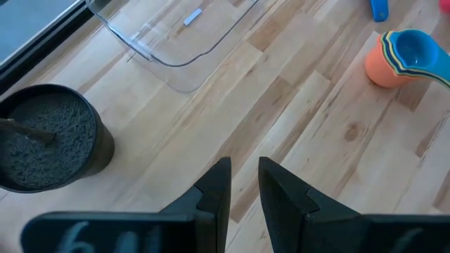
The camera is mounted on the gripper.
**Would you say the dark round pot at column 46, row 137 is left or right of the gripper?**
Left.

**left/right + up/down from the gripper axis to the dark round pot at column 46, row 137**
Left 211mm / down 39mm.

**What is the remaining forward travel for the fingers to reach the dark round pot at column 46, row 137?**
About 135mm.

